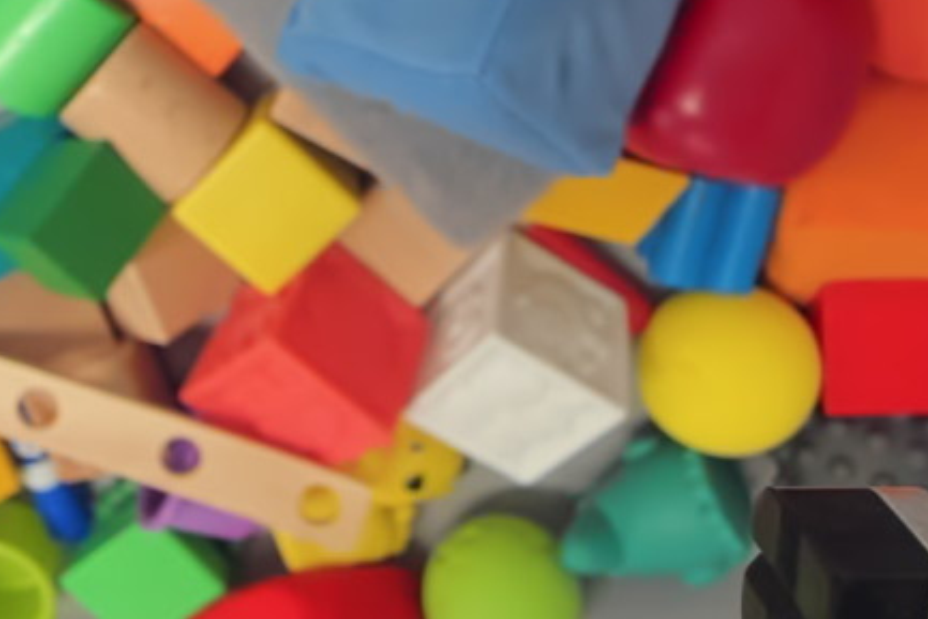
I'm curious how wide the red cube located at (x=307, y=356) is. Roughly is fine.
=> 0.07 meters
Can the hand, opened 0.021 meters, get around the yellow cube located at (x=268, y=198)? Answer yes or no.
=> no
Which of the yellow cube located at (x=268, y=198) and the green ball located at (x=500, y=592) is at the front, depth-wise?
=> the yellow cube
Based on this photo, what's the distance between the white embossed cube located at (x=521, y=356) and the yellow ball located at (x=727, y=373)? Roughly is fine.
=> 0.08 meters
